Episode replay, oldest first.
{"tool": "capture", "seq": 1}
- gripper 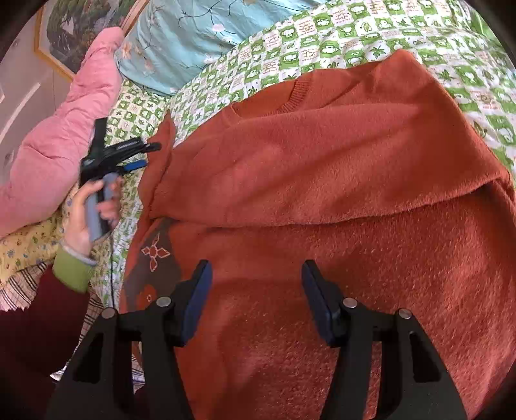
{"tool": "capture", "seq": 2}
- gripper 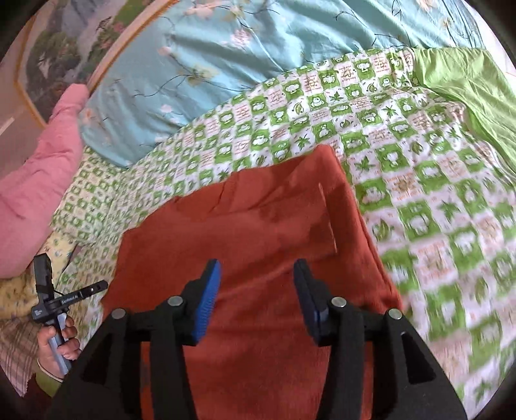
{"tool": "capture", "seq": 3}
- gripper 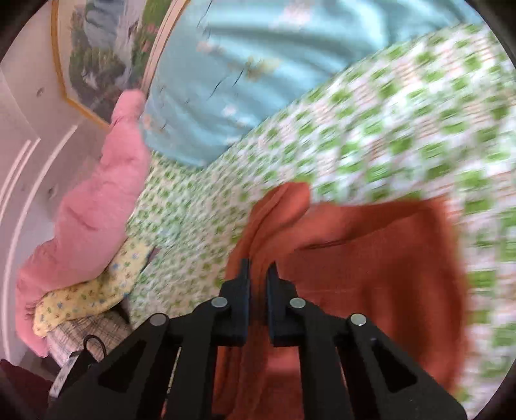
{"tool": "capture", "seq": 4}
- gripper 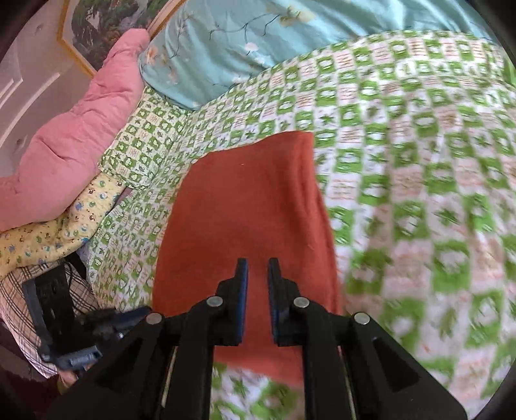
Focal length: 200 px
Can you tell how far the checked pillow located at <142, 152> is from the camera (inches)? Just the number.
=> 22.5
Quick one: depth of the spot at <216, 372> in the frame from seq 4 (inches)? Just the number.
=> 6.6
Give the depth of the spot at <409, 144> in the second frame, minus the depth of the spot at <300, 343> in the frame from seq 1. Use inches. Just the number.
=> 3.3
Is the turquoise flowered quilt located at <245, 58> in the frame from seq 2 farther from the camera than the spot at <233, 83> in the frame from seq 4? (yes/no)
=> No
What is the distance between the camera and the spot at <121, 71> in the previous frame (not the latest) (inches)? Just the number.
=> 24.1
